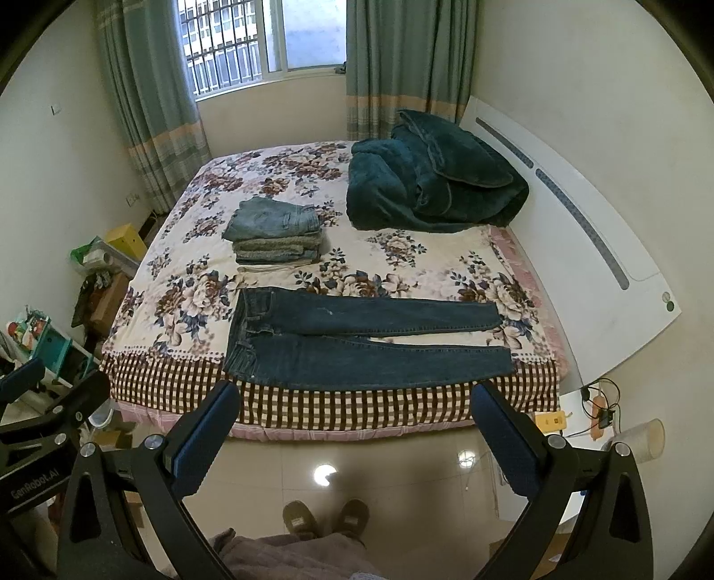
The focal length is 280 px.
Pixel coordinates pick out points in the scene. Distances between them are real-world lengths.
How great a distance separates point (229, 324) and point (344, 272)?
0.475 metres

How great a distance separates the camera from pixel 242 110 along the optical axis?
1.384m

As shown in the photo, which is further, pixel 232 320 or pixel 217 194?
pixel 217 194

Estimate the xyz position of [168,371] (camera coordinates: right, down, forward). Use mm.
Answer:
(-673, 222, 760)

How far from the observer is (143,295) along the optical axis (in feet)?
3.052

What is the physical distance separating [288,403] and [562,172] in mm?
1343

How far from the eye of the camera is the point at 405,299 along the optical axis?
99.1 cm

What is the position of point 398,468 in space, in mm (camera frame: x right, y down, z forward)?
(155, 701, 1044)

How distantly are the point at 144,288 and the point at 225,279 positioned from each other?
1.446 feet

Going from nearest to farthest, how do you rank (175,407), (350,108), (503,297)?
(175,407)
(503,297)
(350,108)

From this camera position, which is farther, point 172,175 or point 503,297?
point 172,175

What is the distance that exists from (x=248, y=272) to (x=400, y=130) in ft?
3.584

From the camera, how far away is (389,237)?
1.168 metres

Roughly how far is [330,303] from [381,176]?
0.617 m

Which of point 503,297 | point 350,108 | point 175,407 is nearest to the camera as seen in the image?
point 175,407

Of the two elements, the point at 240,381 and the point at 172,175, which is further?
the point at 172,175

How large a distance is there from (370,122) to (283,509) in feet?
7.317

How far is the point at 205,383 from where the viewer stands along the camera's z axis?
761 mm

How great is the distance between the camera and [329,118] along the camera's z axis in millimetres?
1555

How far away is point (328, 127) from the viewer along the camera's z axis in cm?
161.7

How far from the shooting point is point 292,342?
870 mm

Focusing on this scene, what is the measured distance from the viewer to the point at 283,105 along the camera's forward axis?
1421mm

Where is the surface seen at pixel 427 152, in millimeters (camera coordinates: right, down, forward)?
(291, -691, 1063)
